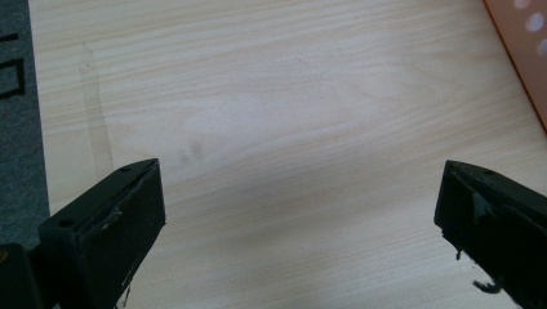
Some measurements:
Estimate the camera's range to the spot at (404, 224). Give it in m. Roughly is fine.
0.15 m
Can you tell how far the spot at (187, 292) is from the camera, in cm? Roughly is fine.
14 cm
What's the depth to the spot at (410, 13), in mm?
178 mm
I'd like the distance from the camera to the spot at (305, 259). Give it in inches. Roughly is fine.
6 in
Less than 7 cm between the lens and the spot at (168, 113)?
No
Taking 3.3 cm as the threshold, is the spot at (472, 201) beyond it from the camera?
Yes
